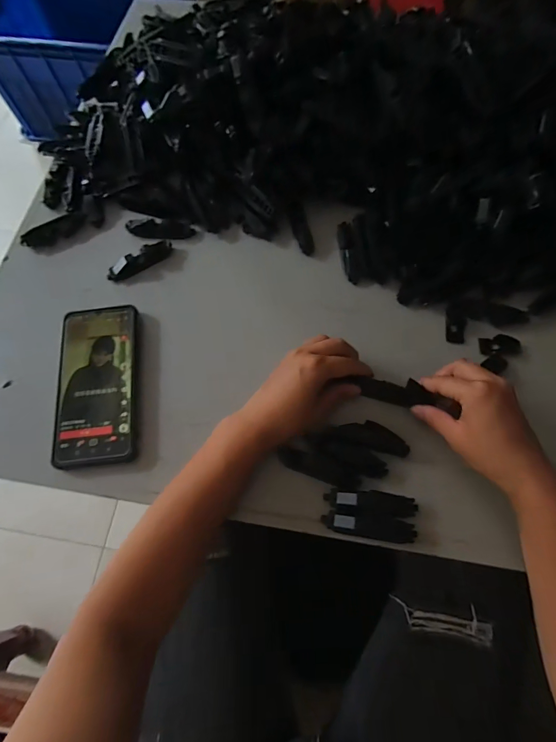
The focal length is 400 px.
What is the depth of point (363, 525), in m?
0.350
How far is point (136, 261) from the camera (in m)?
0.451
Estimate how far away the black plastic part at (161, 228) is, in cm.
48.1
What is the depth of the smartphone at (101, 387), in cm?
40.8
